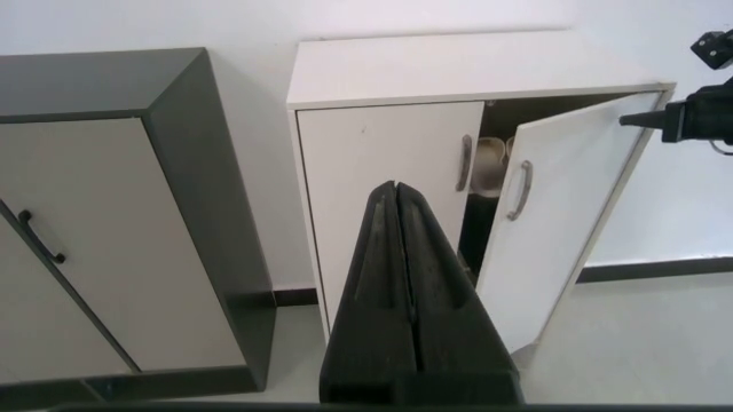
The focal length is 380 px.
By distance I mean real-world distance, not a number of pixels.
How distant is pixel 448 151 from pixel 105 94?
1.706 feet

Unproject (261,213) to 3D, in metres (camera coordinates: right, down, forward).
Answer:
(-0.266, -0.002, 1.046)

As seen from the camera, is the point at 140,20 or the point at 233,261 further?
the point at 233,261

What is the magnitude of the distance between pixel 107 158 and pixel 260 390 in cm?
77.0

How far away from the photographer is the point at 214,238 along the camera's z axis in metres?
0.759

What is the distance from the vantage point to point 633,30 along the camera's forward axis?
794 mm

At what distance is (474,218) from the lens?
715 mm

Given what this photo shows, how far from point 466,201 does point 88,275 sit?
72.0cm

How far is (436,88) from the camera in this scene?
545 mm

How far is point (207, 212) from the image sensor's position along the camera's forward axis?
0.729 m

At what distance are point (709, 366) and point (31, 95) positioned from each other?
1.723m

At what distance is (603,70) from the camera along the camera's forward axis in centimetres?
59.4

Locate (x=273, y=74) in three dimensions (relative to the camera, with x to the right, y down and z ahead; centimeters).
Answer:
(-18.1, -29.3, 80.6)

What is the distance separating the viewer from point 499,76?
1.909ft

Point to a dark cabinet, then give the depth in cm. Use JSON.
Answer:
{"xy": [196, 172], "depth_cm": 68.4}

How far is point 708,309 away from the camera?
48.61 inches

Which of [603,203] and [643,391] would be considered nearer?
[603,203]

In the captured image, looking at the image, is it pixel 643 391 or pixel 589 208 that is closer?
pixel 589 208

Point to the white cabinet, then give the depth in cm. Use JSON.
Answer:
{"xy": [459, 69], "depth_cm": 61.0}
